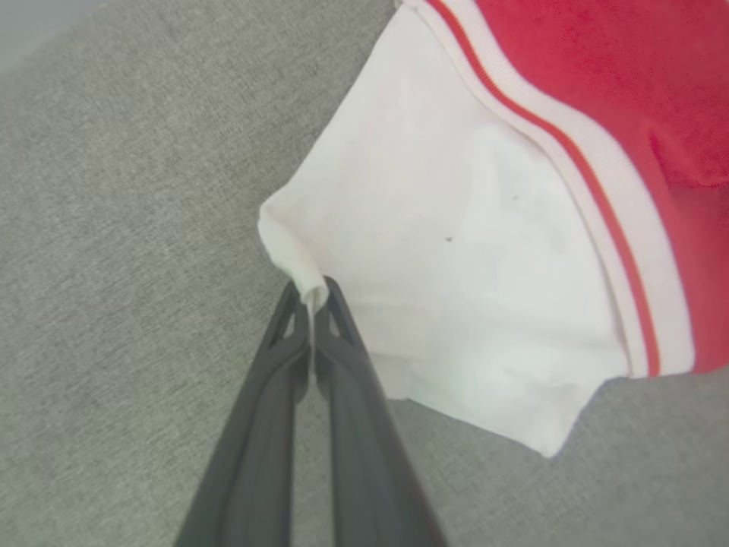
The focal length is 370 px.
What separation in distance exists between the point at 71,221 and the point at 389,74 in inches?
4.97

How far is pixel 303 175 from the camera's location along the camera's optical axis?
12.7 centimetres

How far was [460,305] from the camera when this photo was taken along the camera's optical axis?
0.424ft

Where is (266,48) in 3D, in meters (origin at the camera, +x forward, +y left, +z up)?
(0.130, 0.036, 0.083)

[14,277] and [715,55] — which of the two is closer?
[14,277]

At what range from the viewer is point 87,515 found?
0.115 meters

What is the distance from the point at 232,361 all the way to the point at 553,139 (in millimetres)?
133

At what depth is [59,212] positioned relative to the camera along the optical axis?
12.0 cm

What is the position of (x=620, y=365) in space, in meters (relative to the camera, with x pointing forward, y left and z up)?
(0.132, -0.085, -0.031)

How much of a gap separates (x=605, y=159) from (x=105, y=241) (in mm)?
173

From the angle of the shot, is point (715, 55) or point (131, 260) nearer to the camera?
point (131, 260)

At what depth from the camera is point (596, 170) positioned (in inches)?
5.08

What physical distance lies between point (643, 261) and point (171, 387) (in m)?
0.161

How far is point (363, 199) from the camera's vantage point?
13.0cm

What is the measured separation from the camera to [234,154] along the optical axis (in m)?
0.125

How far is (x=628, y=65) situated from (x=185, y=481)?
216 mm

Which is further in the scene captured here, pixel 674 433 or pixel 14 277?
pixel 674 433

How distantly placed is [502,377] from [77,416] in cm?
14.4

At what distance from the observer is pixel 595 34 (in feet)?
0.460

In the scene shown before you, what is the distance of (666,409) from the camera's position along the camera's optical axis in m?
0.137

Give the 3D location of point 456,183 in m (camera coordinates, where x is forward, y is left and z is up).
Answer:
(0.132, -0.032, 0.032)
